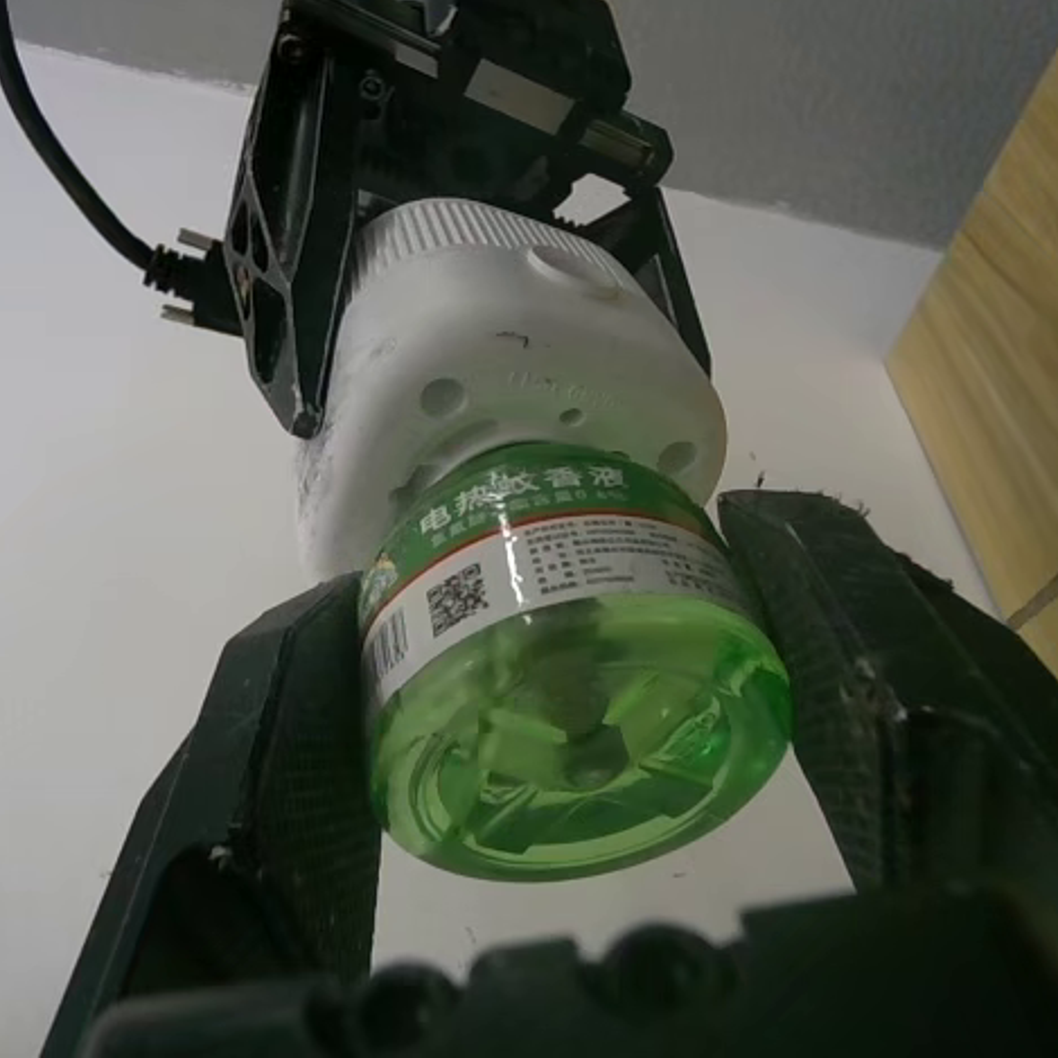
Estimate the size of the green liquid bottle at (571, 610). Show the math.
Physical span ~ 4.6 cm
Endpoints: (562, 447), (586, 873)
Span in the image = sqrt((586 - 562)**2 + (873 - 447)**2) = 427 px
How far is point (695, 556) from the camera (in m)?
0.083
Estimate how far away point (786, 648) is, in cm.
8.0
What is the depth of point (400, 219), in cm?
15.2
